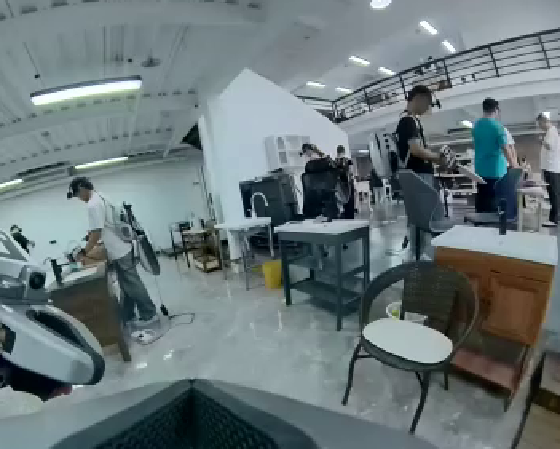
How far from the camera would you say the point at 51,344 is?
A. 0.10 m
B. 0.02 m
C. 0.22 m
D. 0.05 m
A.
How far is the point at 55,119 from me, looking through this camera?
A. 2.44 m
B. 4.46 m
A.
How much distance lies between the point at 51,344 and the point at 268,139, point to point?
A. 2.57 m
B. 1.31 m
C. 5.05 m
D. 0.66 m
C.
depth of the point at 321,131
A. 4.26 m
B. 6.04 m
B.
